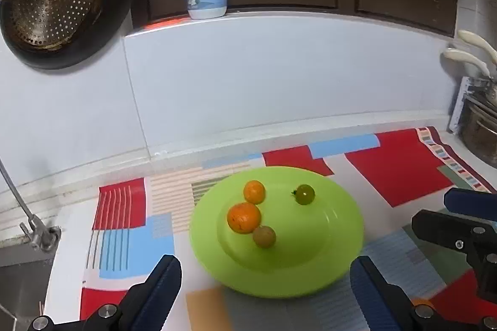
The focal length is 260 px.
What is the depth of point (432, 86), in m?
0.488
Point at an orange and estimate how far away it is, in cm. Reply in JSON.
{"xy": [243, 217], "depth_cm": 30.7}
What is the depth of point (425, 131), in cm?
51.8
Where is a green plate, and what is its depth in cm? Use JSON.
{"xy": [319, 242], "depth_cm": 31.1}
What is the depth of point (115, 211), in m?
0.352
